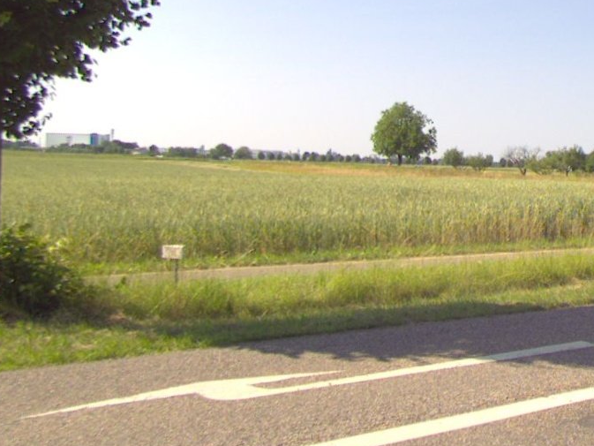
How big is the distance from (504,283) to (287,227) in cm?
570

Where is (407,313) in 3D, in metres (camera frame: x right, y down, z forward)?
(1.23, 0.97, 9.79)

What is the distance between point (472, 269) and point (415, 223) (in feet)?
19.3

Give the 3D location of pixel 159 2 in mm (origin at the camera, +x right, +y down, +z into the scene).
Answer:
(-1596, -2560, 11047)

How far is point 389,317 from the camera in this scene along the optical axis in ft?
30.7

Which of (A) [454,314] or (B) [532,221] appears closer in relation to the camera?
(A) [454,314]

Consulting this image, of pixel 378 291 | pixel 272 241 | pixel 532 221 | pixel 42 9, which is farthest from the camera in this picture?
pixel 532 221

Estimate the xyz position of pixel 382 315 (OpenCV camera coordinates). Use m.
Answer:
(0.94, 0.97, 9.54)

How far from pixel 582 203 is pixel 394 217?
662 centimetres

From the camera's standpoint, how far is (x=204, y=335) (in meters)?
8.60

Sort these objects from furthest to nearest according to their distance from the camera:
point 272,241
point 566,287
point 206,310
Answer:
point 272,241
point 566,287
point 206,310

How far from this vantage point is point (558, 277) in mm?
13779

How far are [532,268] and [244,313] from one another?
17.5 ft

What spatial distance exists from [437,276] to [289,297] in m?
2.53

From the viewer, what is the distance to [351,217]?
60.9 ft

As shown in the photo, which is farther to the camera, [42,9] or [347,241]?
[347,241]

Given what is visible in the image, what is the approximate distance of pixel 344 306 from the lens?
1126 centimetres

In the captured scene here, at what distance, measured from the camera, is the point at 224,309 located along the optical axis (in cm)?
1078

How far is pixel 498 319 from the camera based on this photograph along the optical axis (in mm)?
9349

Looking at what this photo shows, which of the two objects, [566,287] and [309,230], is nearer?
[566,287]

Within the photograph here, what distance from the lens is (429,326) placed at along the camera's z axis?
29.7 feet

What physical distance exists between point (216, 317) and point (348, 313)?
1.53m

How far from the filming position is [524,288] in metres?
12.9
